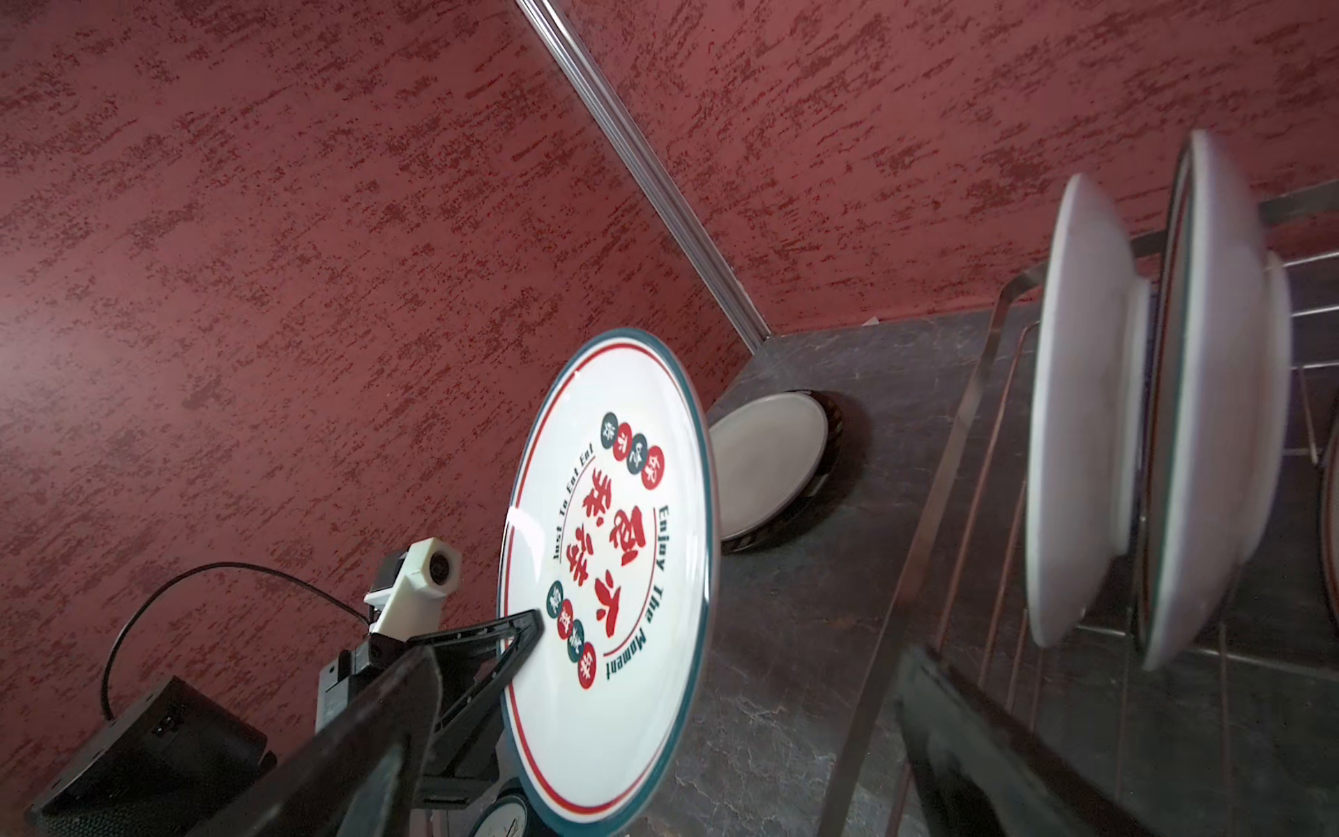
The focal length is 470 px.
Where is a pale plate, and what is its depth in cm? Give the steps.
Position in the image: (1095, 303)
Opposite edges: (1068, 631), (1104, 194)
Size in pixels = sqrt((1104 - 1068)^2 + (631 - 194)^2) = 438 px
Physical size ≈ 16.2 cm
Distance from the camera = focal length * physical size / size in pixels = 470 * 16.2 / 438 = 17.4 cm
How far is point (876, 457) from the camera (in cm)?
44.7
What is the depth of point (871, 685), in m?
0.198
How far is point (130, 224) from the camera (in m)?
0.484
